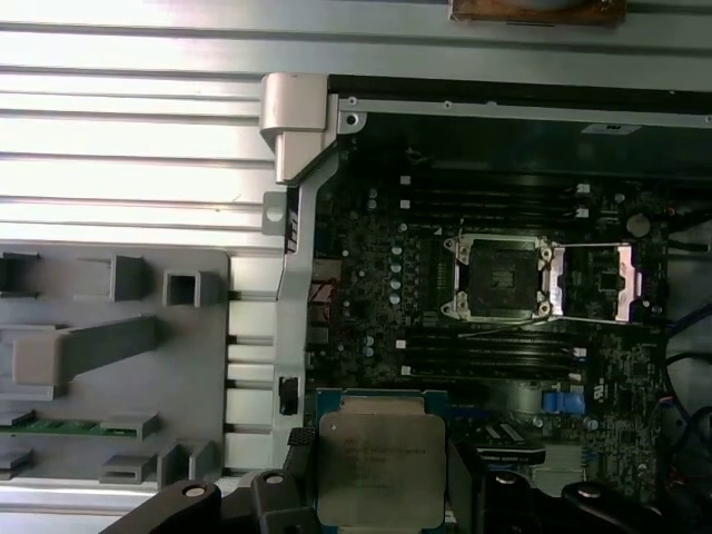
Guess how far the cpu at (382, 466) is from the lens. Answer in a sentence.
The camera is 14.6 cm from the cpu at (382, 466).
distance from camera to the spot at pixel (396, 249)? Answer in a sentence.
The depth is 36.8 cm.
Measure the cpu at (382, 466) to the spot at pixel (669, 436), straight line. Tell me briefly.
Just about 36.2 cm.
